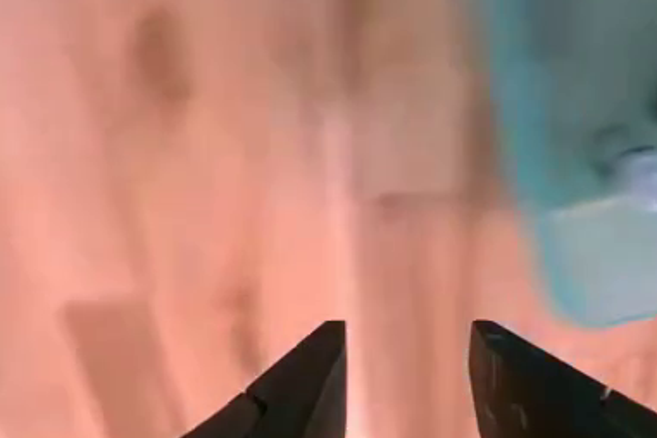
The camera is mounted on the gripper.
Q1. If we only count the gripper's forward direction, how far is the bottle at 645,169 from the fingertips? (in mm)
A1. 119 mm

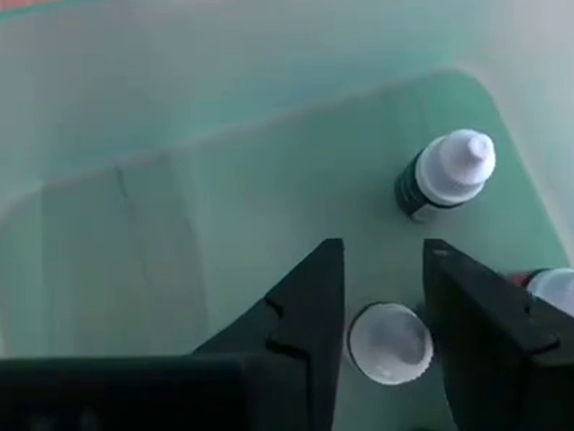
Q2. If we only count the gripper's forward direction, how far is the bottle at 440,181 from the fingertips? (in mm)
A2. 18 mm

